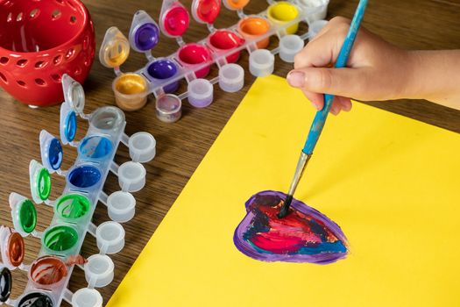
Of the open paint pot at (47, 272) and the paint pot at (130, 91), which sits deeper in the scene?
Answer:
It would be the paint pot.
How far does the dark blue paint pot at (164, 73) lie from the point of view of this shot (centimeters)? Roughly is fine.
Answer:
I'd estimate 81 centimeters.
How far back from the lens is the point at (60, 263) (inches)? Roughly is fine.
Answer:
27 inches.
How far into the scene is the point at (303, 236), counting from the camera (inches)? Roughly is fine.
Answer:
About 28 inches.
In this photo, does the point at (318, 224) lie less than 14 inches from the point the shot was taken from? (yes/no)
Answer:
no
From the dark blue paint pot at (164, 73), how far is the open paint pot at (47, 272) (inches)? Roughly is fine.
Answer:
They're about 8 inches apart.
